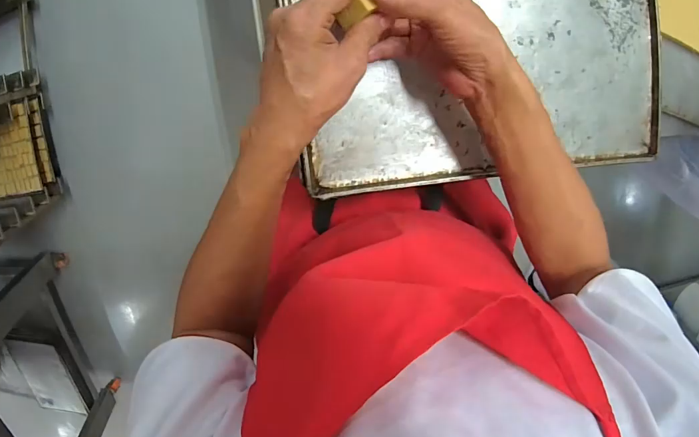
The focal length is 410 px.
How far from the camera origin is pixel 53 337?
128.5 cm

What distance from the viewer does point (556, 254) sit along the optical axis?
0.353 m

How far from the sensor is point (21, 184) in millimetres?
1010

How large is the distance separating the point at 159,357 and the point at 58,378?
157.3 cm

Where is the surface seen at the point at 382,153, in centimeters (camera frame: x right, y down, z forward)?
(3.4, -6.6, 41.3)

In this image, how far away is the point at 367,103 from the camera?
39.6cm

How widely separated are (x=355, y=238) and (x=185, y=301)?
0.174m

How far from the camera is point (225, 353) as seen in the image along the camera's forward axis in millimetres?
299

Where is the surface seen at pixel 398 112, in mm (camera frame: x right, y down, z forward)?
(50, -107, 402)

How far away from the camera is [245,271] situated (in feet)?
1.072

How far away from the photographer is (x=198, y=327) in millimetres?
332

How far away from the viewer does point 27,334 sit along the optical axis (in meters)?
1.237

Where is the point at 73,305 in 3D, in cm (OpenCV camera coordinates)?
(-118.3, 37.4, 144.5)

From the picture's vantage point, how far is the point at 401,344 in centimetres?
19.8
